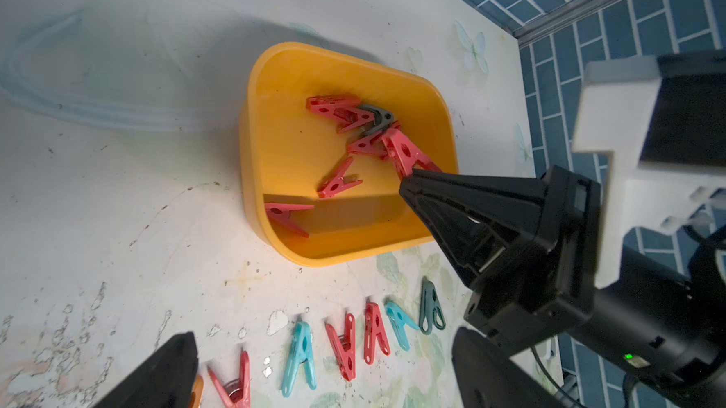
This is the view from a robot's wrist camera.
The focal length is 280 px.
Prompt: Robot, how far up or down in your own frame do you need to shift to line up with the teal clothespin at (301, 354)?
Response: down by 153 mm

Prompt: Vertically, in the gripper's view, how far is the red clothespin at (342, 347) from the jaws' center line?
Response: down by 180 mm

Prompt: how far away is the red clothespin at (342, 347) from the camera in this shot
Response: 277 mm

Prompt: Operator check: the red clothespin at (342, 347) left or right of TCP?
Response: right

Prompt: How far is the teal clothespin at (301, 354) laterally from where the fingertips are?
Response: left by 21 mm

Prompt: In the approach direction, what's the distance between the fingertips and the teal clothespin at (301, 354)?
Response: 89 mm

